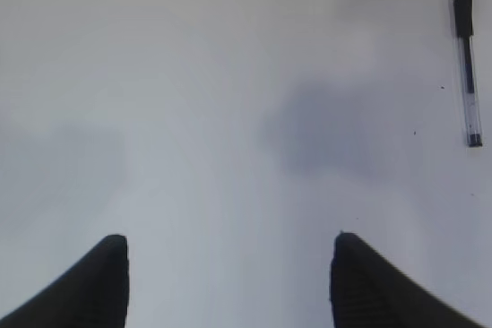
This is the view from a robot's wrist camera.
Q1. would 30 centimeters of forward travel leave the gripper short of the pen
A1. No

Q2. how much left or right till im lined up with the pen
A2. Right by 17.8 centimeters

